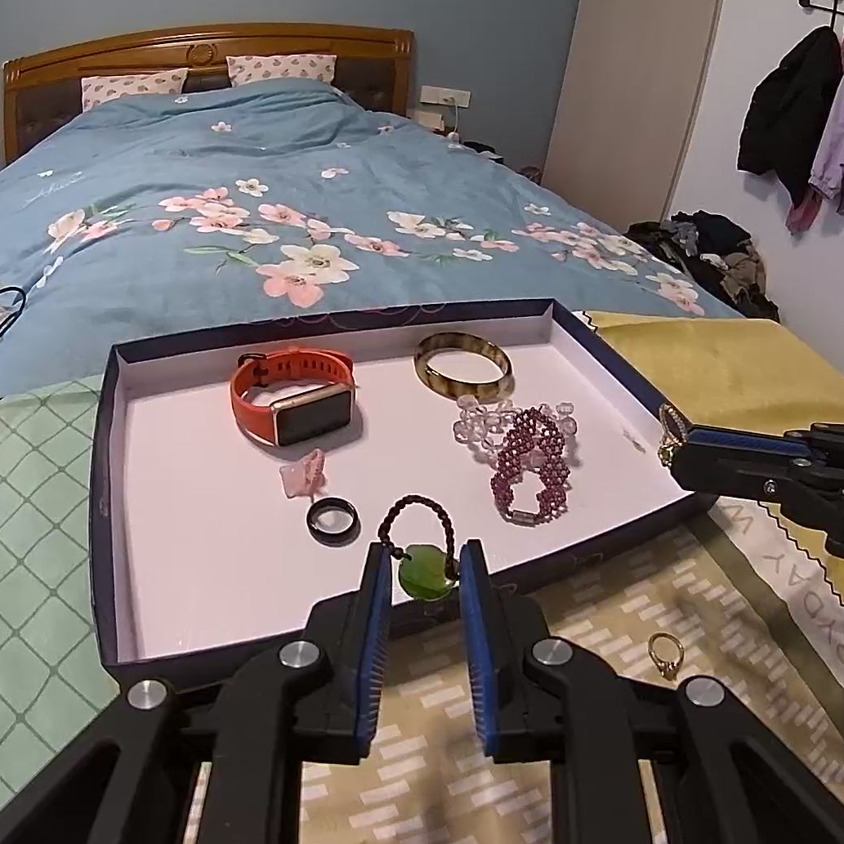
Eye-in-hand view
In a NumPy image array indexed as img[row, col] with row 0 at the top, is the row index of the orange watch smaller than that of the green pendant?
yes
Would a line sliding down from the top of the photo reach the green pendant before the orange watch?
no
If a sensor reports each object's distance from the lens in meters, which reading would be lower, the orange watch or the green pendant?
the green pendant
